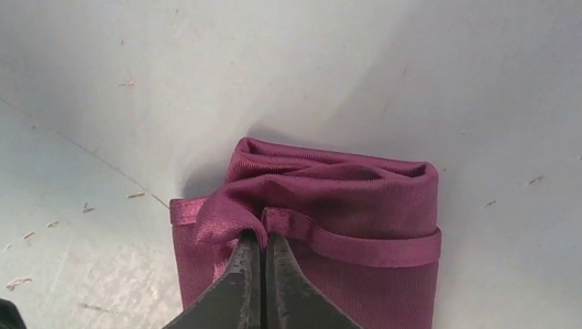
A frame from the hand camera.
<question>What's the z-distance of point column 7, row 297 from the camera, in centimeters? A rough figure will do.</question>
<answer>17 cm</answer>
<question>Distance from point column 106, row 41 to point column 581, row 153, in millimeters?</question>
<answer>152 mm</answer>
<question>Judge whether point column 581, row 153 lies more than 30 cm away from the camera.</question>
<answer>no</answer>
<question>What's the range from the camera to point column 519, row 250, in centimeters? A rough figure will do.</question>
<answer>15 cm</answer>
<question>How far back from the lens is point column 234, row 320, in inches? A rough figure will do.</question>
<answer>3 in</answer>
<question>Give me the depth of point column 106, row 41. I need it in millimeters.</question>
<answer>155 mm</answer>
